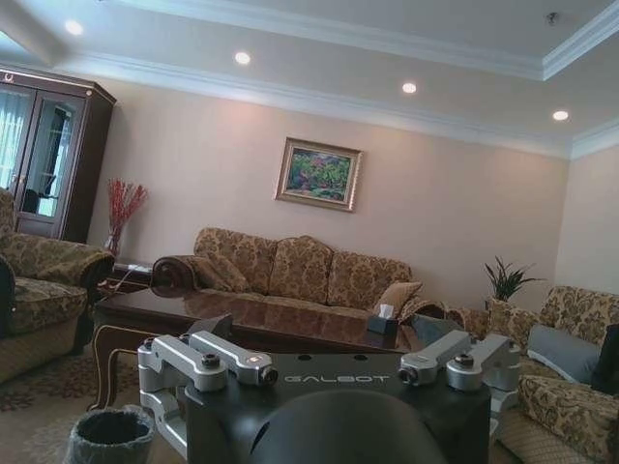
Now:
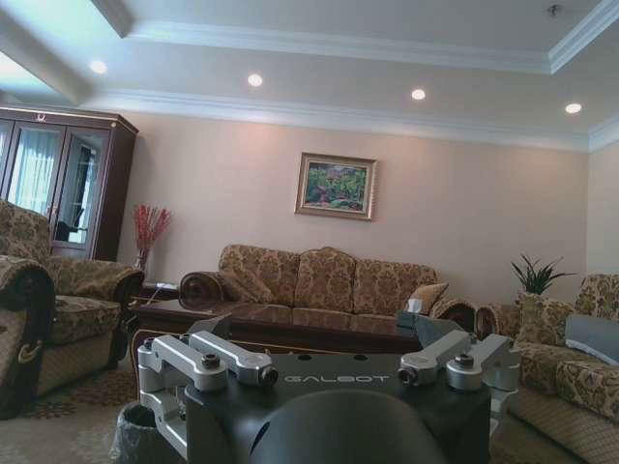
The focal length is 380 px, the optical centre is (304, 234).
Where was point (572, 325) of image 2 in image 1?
[535, 336]
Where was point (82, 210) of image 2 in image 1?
[54, 179]
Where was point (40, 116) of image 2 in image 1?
[7, 76]
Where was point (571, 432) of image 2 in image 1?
[522, 442]
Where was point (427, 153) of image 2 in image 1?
[414, 148]
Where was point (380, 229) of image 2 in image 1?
[360, 222]
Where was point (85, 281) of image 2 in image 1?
[50, 264]
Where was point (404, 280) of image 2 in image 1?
[380, 275]
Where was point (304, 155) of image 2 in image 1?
[288, 140]
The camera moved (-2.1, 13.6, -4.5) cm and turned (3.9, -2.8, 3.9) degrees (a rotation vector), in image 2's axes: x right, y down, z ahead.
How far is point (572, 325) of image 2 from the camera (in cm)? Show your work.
Match in image 1: (535, 336)
Lens distortion: small
Corrected for the turn = (535, 336) rotated by (-3.9, 2.8, -3.9) degrees = (574, 351)
Parallax in y = 351 - 325 = 26 px
Pixels from centre = 351 - 234 = 117 px
Depth = (focal length · move down - pixels from centre · move ahead) / parallax = (380 · 13.6 - 117 · (-4.5)) / 26 = (5168 - (-526.5)) / 26 = 5694.5 / 26 = 219.0 cm
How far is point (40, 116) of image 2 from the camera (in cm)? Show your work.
Match in image 1: (7, 76)
Lens distortion: small
Corrected for the turn = (7, 76) rotated by (-3.9, 2.8, -3.9) degrees = (34, 129)
Parallax in y = 129 - 116 = 13 px
Pixels from centre = 129 - 234 = -105 px
Depth = (focal length · move down - pixels from centre · move ahead) / parallax = (380 · 13.6 - (-105) · (-4.5)) / 13 = (5168 - 472.5) / 13 = 4695.5 / 13 = 361.2 cm
